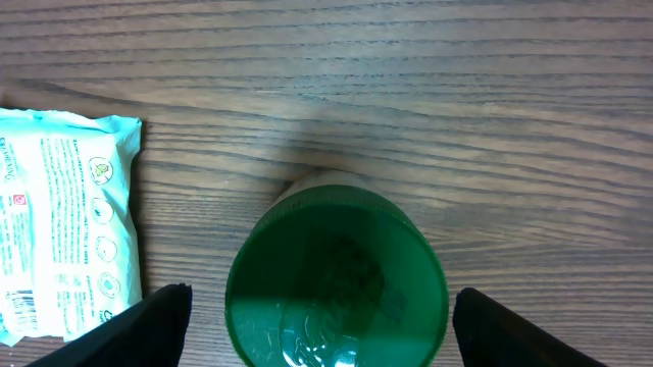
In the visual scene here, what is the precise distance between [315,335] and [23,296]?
0.544ft

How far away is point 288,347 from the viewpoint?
0.299 ft

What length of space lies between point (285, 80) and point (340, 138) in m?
0.041

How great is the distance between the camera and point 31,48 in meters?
0.169

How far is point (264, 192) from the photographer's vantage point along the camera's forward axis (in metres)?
0.176

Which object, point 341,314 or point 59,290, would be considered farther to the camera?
point 59,290

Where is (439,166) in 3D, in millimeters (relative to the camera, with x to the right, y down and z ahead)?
(60, -8, 173)

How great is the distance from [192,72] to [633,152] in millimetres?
232

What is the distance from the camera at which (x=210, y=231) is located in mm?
179

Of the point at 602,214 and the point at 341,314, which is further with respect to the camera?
the point at 602,214

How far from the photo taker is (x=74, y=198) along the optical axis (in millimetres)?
155

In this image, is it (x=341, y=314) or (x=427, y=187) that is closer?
(x=341, y=314)

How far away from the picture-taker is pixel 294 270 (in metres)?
0.088

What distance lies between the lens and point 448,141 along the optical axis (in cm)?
17.2

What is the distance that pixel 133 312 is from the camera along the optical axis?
0.242 ft

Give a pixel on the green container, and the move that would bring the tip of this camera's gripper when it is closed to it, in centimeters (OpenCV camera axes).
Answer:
[337, 270], offset (0.4, -1.1, -0.7)

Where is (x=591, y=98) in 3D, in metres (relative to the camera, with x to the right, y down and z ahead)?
(0.137, -0.043, 0.168)

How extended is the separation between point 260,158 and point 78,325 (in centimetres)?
12.5
